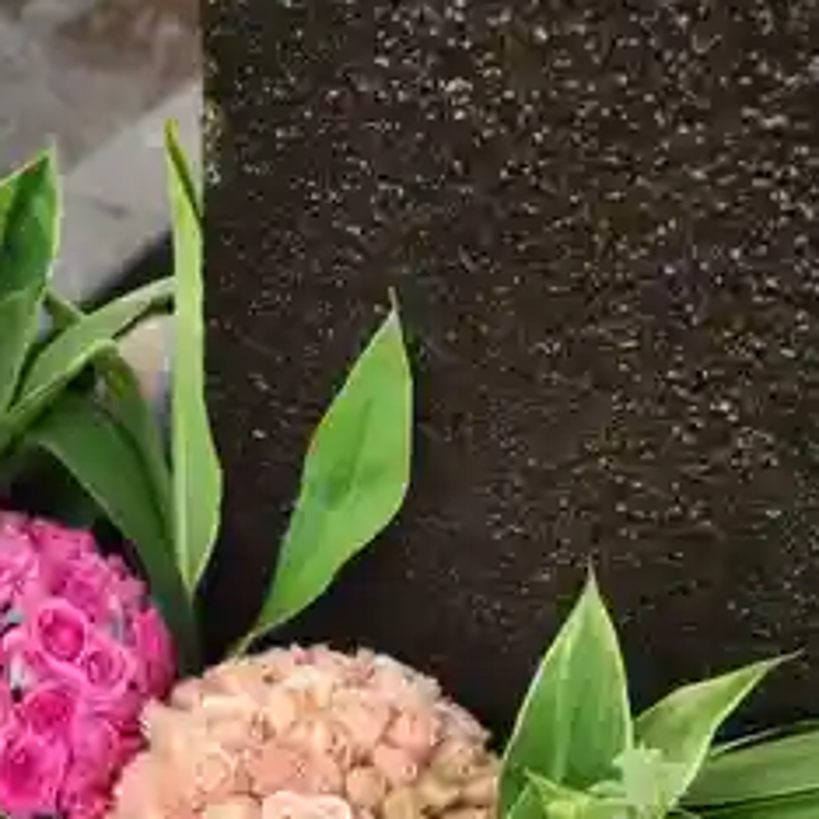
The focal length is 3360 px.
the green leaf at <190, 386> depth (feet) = 5
